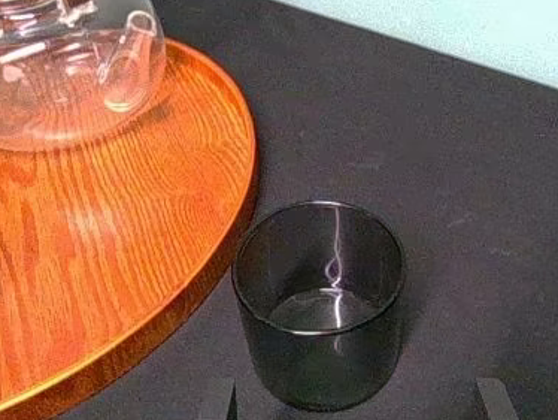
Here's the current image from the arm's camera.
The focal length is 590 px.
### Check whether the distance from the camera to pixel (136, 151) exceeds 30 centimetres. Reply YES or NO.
YES.

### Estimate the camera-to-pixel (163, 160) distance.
Approximately 36 centimetres.

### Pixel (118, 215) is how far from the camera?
Approximately 33 centimetres.

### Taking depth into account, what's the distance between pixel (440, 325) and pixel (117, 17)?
Approximately 25 centimetres.

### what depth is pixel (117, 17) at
Approximately 35 centimetres.

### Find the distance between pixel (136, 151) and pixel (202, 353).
Approximately 15 centimetres.

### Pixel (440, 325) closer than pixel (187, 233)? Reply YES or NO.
YES.

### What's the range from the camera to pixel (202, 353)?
Approximately 26 centimetres.

